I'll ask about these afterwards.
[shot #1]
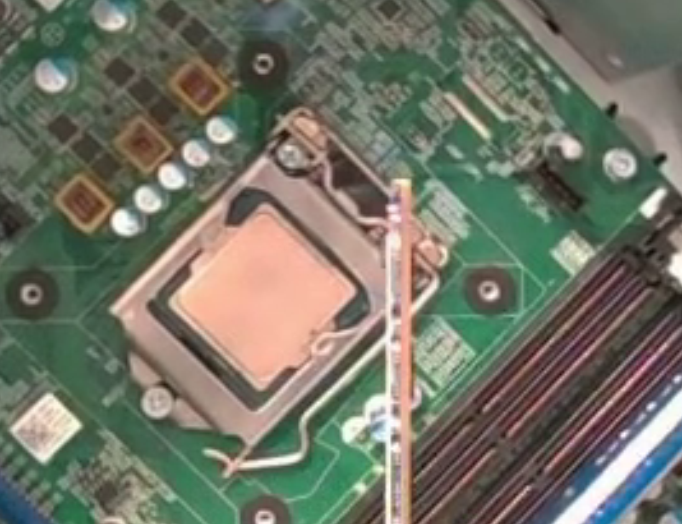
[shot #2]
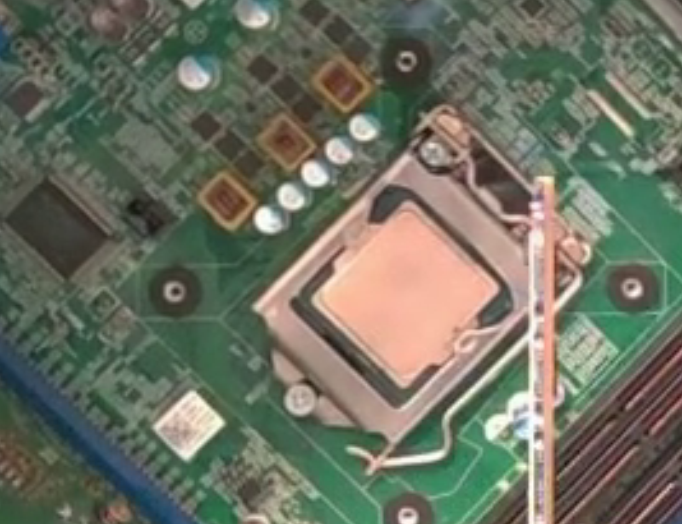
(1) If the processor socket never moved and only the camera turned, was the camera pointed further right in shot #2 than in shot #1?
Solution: no
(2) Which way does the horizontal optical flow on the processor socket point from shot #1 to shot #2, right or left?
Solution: right
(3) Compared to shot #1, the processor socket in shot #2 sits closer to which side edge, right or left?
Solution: right
